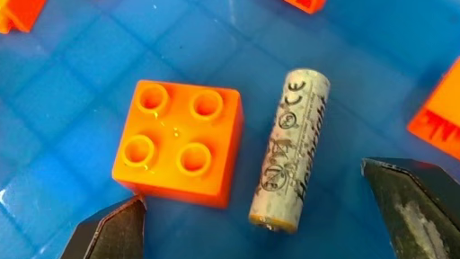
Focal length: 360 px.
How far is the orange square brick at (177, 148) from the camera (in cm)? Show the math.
True size: about 3.4 cm
Edges: (168, 198), (189, 84)
Apparent size = sqrt((189 - 168)^2 + (198 - 84)^2) = 116 px
Distance = focal length * true size / apparent size = 360 * 3.4 / 116 = 10.6 cm
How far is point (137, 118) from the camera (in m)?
0.105
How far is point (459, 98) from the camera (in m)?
0.096
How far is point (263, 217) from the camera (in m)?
0.095
